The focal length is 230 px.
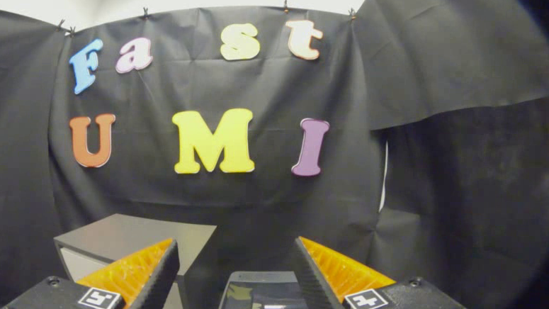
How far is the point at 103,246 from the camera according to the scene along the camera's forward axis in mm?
394

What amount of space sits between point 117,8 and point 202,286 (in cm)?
223.6

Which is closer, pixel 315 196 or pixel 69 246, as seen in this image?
pixel 69 246

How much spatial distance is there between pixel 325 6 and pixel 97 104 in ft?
4.618

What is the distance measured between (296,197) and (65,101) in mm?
1377

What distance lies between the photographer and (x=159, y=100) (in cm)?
91.5

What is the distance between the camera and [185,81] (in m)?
0.927

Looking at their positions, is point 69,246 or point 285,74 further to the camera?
point 285,74

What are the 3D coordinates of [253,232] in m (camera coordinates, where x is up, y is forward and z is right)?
(-0.428, 1.030, -0.089)

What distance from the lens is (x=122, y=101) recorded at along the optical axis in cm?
89.7

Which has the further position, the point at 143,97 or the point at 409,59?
the point at 143,97

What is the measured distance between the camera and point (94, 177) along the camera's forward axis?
89.4cm

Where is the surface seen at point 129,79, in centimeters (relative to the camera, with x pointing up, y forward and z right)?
(43.2, 89.4, -69.2)

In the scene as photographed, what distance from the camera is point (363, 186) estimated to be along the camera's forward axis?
988 millimetres

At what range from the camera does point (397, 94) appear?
2.588 feet

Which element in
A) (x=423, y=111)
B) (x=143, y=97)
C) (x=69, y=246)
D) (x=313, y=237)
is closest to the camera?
(x=69, y=246)

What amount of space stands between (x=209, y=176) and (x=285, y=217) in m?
0.416

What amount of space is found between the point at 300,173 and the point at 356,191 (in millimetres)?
287

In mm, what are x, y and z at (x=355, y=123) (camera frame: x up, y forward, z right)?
(161, 1006, 378)

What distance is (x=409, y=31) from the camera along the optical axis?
2.023 feet

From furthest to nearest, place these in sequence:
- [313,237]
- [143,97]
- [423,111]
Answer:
1. [313,237]
2. [143,97]
3. [423,111]

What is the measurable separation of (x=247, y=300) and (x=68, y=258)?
0.551m

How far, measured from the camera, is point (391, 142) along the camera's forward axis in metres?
0.962
